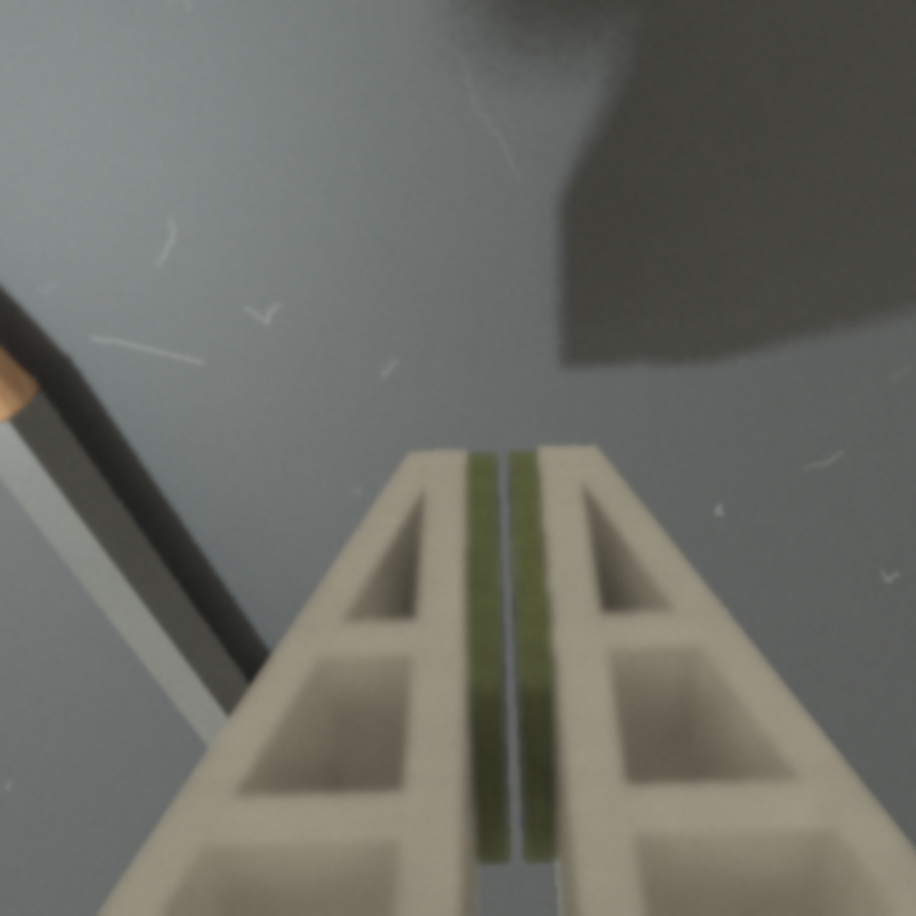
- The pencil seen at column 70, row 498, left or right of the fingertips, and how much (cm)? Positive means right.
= -4.0
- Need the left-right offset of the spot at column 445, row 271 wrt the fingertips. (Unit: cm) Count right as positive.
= -0.5
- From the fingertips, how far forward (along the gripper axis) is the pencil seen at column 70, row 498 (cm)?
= 1.9
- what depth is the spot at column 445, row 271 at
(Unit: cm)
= 10.5
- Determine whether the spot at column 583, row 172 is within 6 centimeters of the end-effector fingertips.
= Yes
